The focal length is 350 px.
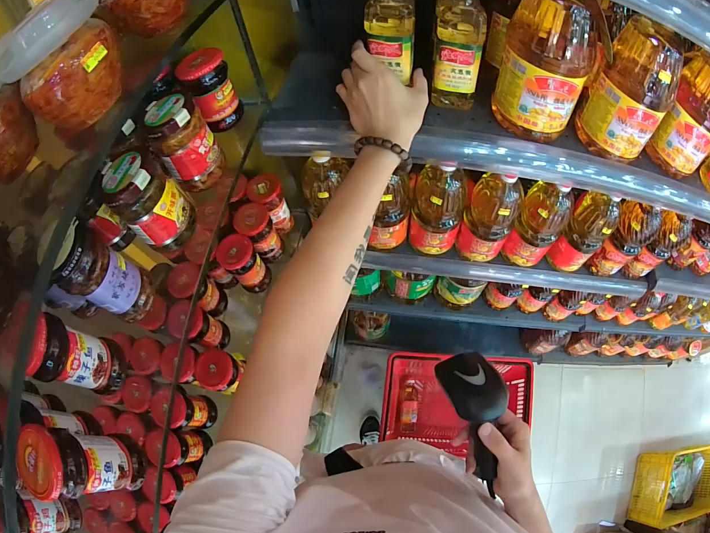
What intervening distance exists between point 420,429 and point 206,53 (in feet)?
4.184

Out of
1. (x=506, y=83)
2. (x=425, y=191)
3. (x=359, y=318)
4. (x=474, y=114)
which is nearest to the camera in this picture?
(x=506, y=83)

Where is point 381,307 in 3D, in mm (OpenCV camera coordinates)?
(95, 143, 1232)

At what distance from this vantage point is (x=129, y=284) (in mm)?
304

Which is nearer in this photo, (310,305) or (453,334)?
(310,305)

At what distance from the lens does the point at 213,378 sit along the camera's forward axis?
1.613 ft

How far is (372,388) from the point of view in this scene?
1642 millimetres

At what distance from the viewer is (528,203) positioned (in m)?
0.624

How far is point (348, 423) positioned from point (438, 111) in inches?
57.22

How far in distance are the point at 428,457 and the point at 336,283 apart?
0.394 meters

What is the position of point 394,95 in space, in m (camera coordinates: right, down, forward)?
(0.048, -0.207, 0.387)

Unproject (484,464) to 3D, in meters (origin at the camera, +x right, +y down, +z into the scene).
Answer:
(0.162, 0.248, 0.368)

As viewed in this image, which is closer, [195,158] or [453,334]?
[195,158]

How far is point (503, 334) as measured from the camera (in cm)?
150.6

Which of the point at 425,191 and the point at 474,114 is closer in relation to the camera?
the point at 474,114

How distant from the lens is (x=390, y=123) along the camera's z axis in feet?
1.301

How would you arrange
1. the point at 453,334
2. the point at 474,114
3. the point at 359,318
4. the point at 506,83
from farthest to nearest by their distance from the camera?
the point at 453,334 → the point at 359,318 → the point at 474,114 → the point at 506,83

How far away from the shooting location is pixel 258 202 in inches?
24.35

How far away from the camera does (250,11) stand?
0.572 meters

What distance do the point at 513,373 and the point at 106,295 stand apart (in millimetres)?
1186

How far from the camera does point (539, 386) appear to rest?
1.716m

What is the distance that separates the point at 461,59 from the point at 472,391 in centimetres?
40.4

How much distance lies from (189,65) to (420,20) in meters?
0.358
